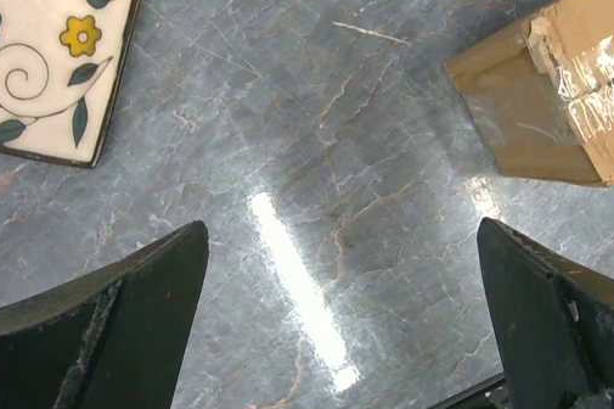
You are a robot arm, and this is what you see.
Q: lateral offset of the express box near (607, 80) from the end effector's fingertips. [centimeters] Roughly is fine. Digits only. Use signs: + is right.
15
Q: lateral offset of the flower-patterned square plate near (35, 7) from the end effector's fingertips. [centimeters] Roughly is fine. Digits only. Count right as positive.
-25
How far forward is the flower-patterned square plate, measured from the fingertips along where the gripper points, in centimeters? Roughly is fine. Digits only.
26
